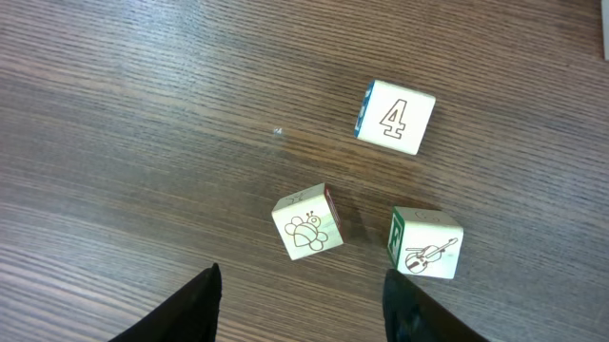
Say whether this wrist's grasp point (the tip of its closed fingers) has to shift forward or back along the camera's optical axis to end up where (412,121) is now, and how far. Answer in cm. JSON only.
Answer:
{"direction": "forward", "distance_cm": 5.3}

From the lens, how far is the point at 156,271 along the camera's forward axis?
0.695 ft

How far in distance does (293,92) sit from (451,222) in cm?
11.3

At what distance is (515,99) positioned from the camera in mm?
169

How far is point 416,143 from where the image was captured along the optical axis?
15.0 centimetres

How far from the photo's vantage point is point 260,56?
177mm

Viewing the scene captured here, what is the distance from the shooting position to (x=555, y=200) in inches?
7.03

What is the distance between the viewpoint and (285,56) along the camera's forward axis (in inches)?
6.93

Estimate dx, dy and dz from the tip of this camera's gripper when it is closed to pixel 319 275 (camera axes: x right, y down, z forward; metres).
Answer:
(0.012, 0.034, 0.106)

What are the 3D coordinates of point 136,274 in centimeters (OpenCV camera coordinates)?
(-11.5, 7.2, 21.3)

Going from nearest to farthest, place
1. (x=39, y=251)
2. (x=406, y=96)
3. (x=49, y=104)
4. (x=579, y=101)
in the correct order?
1. (x=406, y=96)
2. (x=579, y=101)
3. (x=49, y=104)
4. (x=39, y=251)

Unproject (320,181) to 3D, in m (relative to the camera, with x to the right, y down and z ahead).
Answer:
(0.011, 0.007, 0.189)

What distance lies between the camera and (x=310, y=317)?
20.8 cm

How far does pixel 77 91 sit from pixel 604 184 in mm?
319

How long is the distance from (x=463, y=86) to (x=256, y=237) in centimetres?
15.3

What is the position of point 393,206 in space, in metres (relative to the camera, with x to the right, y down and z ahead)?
(0.055, 0.022, 0.185)

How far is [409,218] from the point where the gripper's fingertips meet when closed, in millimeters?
90

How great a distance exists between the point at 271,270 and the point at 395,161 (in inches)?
4.15

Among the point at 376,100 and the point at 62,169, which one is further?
the point at 62,169

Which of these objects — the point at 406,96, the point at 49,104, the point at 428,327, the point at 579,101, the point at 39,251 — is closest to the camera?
the point at 428,327

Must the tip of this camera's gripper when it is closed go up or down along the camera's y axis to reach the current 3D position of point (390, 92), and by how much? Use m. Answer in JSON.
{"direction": "up", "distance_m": 0.072}

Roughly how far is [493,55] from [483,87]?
0.057 ft

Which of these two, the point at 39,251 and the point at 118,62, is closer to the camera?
the point at 118,62

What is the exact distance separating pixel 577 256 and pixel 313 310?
165 millimetres

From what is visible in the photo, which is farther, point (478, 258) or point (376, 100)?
point (478, 258)

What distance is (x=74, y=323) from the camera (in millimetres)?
227

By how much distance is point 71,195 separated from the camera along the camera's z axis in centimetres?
20.6
